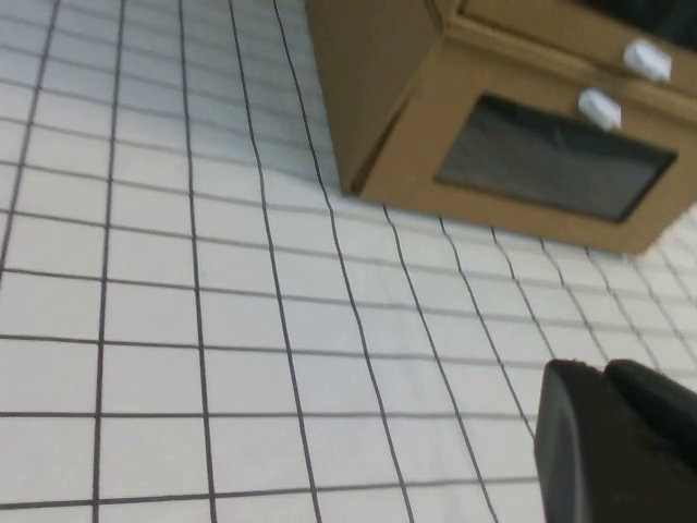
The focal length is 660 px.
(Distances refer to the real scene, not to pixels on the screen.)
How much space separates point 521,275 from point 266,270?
0.660ft

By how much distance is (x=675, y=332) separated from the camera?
51.3 cm

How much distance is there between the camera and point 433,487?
33.3 cm

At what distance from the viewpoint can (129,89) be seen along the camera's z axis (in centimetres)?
45.1

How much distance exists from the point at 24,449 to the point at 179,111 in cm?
26.0

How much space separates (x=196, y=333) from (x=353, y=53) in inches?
10.82

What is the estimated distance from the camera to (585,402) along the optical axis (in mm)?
94

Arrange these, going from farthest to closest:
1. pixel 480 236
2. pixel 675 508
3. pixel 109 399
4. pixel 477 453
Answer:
pixel 480 236 > pixel 477 453 > pixel 109 399 > pixel 675 508

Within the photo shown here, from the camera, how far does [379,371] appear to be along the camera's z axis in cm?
36.9

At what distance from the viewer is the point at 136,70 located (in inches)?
18.50

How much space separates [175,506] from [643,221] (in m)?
0.420

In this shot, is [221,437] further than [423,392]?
No

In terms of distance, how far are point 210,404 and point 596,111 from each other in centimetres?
29.8

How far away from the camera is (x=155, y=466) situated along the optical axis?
0.286 meters

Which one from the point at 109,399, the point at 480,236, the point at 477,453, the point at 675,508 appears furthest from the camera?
the point at 480,236

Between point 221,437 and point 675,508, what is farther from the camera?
point 221,437

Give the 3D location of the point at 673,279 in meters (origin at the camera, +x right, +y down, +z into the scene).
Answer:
(0.282, 0.008, 0.566)

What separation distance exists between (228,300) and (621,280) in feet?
1.094

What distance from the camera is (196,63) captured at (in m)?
0.505

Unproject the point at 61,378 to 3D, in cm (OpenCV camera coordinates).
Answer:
(-12.5, 4.8, 29.6)

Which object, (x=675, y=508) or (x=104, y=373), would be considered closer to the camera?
(x=675, y=508)

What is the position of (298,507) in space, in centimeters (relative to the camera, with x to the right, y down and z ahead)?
(-1.9, 10.7, 29.9)

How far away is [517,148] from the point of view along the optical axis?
45.3 centimetres
